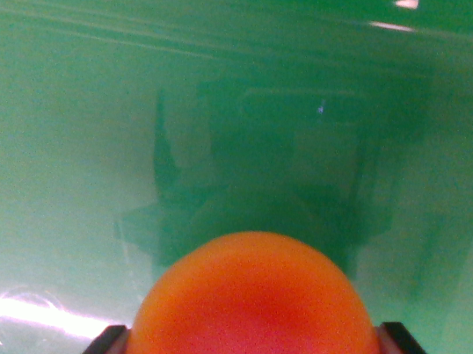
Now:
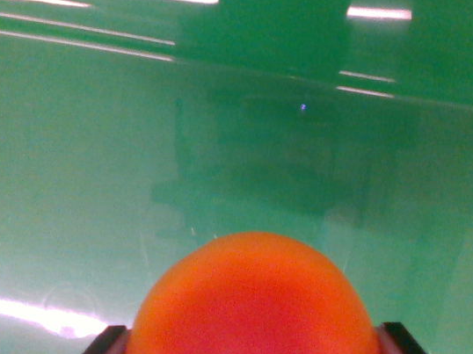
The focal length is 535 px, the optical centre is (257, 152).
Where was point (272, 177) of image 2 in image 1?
[296, 149]
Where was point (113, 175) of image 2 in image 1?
[87, 143]
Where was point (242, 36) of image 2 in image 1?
out of view
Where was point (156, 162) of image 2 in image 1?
[143, 126]
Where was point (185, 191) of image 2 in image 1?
[182, 167]
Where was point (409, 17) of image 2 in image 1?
out of view
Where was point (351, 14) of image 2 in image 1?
out of view
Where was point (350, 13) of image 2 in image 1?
out of view
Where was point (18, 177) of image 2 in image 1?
out of view
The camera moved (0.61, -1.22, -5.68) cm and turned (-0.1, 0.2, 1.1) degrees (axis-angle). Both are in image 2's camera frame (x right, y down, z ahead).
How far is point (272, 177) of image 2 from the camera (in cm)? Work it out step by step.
In image 1: (296, 149)
Lens distortion: small
Corrected for the turn = (296, 149) rotated by (0.1, -0.2, -1.1) degrees = (294, 147)
Disparity in y = 147 - 177 = -30 px
Pixels from centre = 147 - 152 = -5 px
Depth = (focal length * move down - pixels from centre * move ahead) / disparity = (535 * (-1.22) - (-5) * (-5.68)) / (-30) = (-652.7 - 28.4) / (-30) = -681.1 / (-30) = 22.7 cm
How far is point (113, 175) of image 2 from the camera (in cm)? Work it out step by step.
In image 1: (87, 143)
Lens distortion: small
Corrected for the turn = (87, 143) rotated by (0.1, -0.2, -1.1) degrees = (85, 145)
Disparity in y = 145 - 175 = -30 px
Pixels from centre = 145 - 152 = -7 px
Depth = (focal length * move down - pixels from centre * move ahead) / disparity = (535 * (-1.22) - (-7) * (-5.68)) / (-30) = (-652.7 - 39.76) / (-30) = -692.46 / (-30) = 23.1 cm
